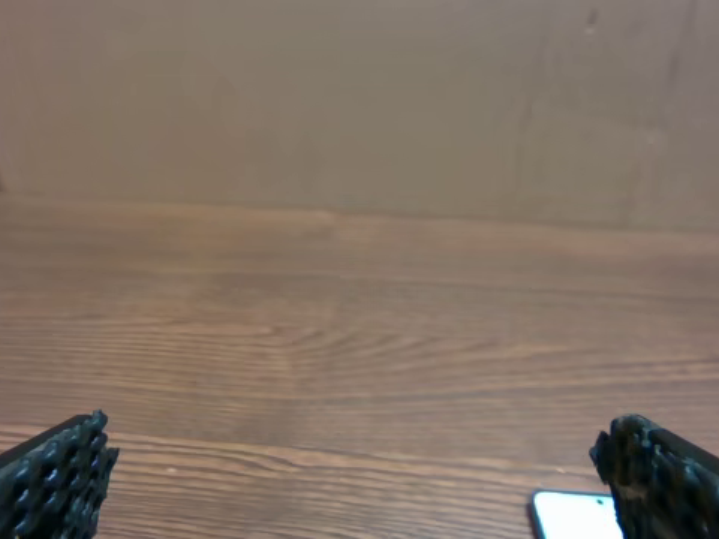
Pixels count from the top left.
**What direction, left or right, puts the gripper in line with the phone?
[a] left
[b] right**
b

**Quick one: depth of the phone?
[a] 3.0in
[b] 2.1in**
a

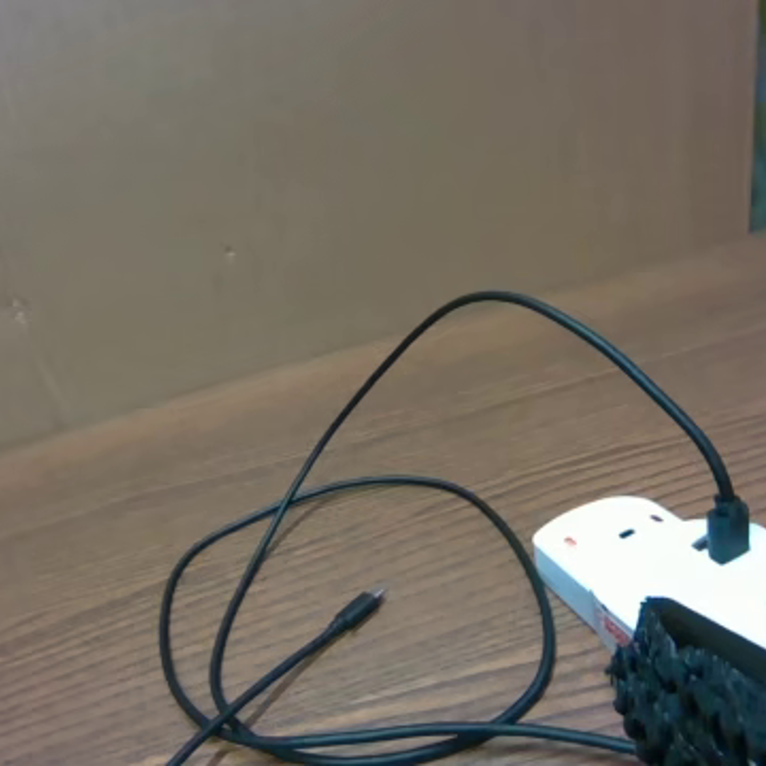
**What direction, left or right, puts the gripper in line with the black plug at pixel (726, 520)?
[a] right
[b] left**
a

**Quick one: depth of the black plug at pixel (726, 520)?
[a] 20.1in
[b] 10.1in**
b

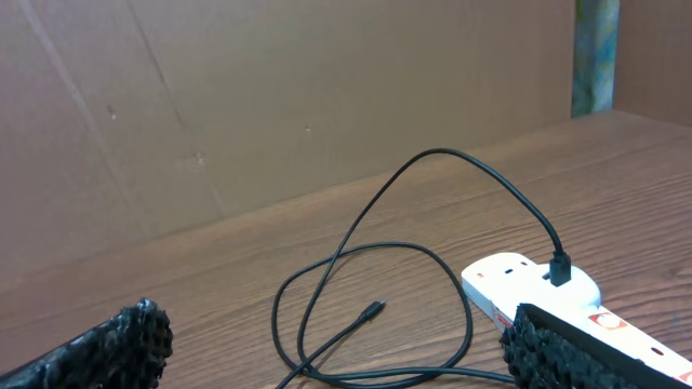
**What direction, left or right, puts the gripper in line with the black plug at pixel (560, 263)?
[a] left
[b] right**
b

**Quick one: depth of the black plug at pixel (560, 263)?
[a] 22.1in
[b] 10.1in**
b

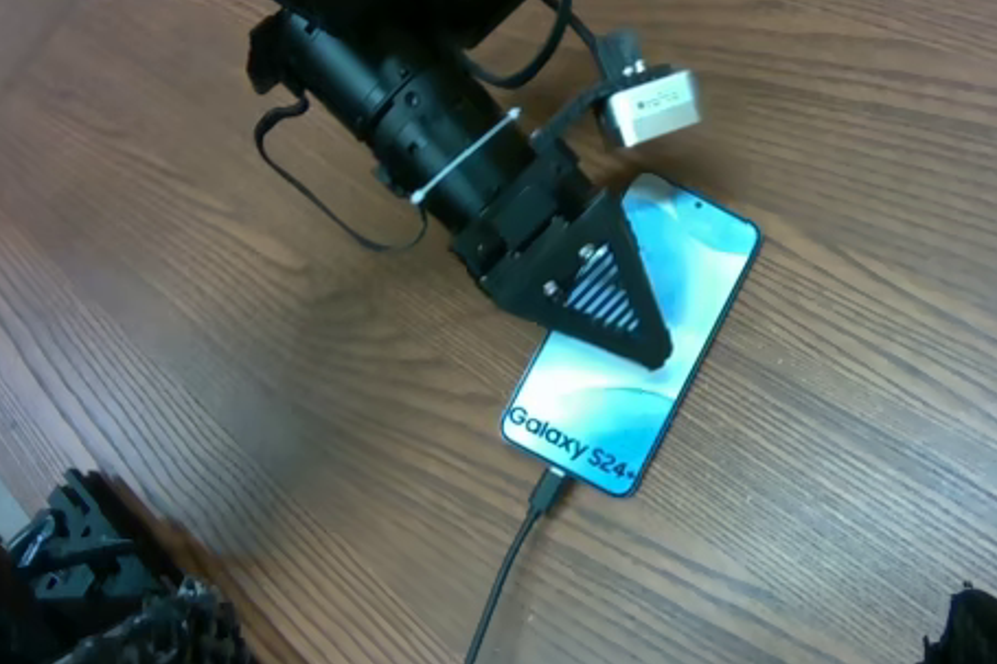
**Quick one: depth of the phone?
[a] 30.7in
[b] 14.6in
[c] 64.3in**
b

